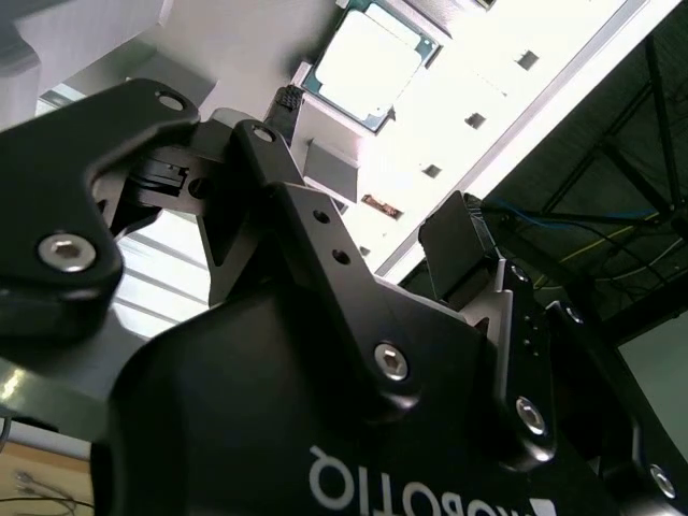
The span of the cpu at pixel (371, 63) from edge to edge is 0.043 m.
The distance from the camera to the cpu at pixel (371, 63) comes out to 0.211 m.
